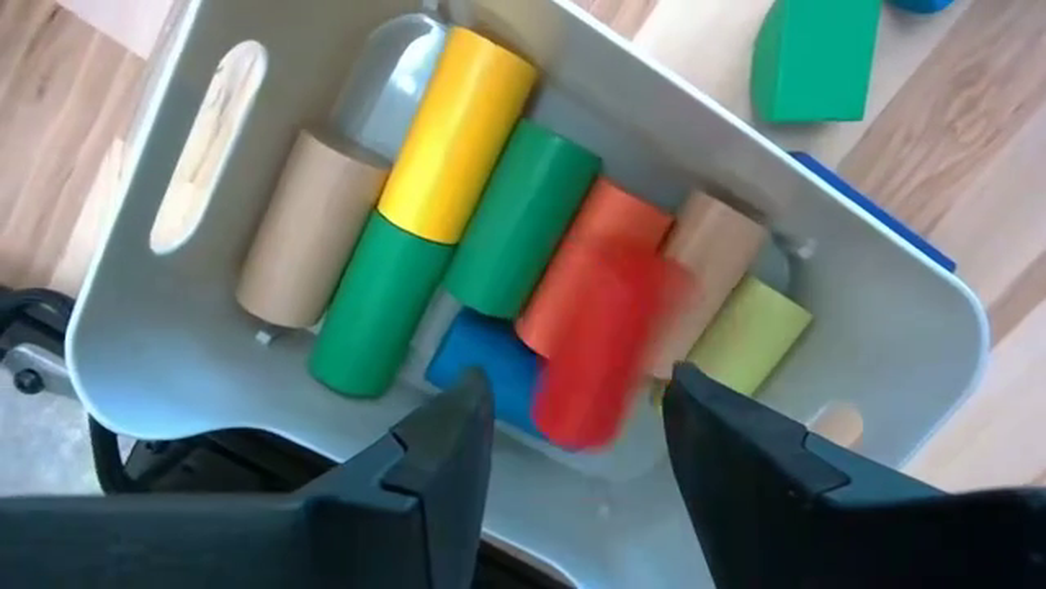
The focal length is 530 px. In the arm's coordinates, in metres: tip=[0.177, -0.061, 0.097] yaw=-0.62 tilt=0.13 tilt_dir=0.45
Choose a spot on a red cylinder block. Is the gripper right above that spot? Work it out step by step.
Red cylinder block: pixel (597, 342)
Going straight down, the gripper lands at: (548, 316)
Gap right in the picture ≈ 0.013 m
Gap up in the picture ≈ -0.005 m
Picture right, in the arm's axes = (cos(yaw), sin(yaw)) = (cos(-0.62), sin(-0.62)) = (0.814, -0.581)
Picture up, in the arm's axes = (-sin(yaw), cos(yaw)) = (0.581, 0.814)
Move = gap right * picture right + gap up * picture up = 0.013 * (0.814, -0.581) + (-0.005) * (0.581, 0.814) = (0.008, -0.012) m
Target = tip + move = (0.177, -0.061) + (0.008, -0.012) = (0.185, -0.073) m
Distance to move = sqrt(0.008^2 + (-0.012)^2) = 0.014 m
Lined up (within 0.02 m)? 0.014 < 0.02, so yes
